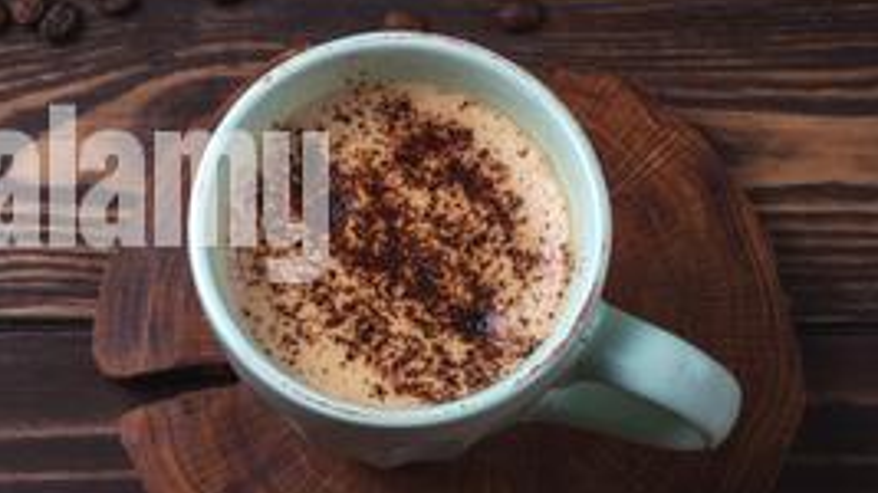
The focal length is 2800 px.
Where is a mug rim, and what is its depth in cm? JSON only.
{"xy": [415, 412], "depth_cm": 57.5}
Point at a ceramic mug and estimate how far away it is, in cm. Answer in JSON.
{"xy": [563, 363], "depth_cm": 57.2}
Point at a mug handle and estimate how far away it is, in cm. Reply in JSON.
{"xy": [646, 389], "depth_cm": 56.7}
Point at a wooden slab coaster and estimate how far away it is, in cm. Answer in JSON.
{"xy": [511, 488], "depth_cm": 64.2}
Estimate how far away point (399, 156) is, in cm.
61.4
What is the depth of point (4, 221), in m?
0.69
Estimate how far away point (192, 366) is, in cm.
66.0
